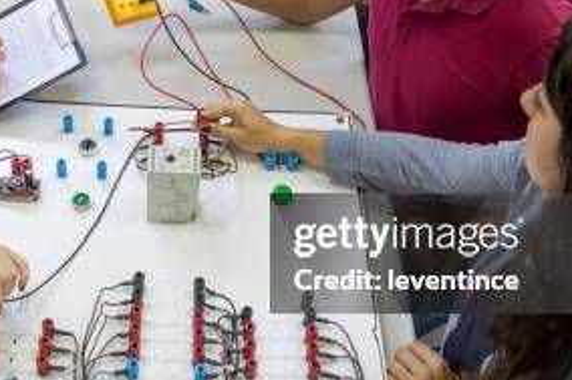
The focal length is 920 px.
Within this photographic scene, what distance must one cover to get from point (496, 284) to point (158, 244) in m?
0.47

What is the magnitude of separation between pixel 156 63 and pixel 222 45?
14 centimetres

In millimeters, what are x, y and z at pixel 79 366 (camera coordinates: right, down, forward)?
(-269, 231, 1195)

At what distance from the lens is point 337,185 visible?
4.82 feet

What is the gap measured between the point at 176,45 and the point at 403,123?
44cm

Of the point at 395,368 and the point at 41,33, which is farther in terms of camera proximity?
the point at 41,33

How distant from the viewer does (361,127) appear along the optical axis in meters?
1.58

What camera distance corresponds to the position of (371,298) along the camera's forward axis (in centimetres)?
133

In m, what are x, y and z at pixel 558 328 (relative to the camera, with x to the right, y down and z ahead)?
(0.29, 0.15, 1.07)

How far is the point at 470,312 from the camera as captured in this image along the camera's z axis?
53.5 inches

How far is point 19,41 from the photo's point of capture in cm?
161

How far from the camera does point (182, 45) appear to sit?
173 cm

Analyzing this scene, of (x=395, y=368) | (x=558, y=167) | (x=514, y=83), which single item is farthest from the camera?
(x=514, y=83)

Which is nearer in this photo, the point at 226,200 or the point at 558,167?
the point at 558,167

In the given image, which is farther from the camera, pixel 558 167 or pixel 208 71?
pixel 208 71

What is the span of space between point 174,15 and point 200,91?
0.26 m

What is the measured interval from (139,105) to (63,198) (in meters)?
0.25

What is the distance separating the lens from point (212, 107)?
1.49 metres

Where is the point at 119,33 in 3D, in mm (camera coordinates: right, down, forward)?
(-318, -302, 1734)

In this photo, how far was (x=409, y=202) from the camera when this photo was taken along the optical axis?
170 centimetres

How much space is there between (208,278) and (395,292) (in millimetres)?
273

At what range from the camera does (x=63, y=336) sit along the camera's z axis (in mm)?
1227

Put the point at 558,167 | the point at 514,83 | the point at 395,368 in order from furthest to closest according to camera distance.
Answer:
1. the point at 514,83
2. the point at 395,368
3. the point at 558,167
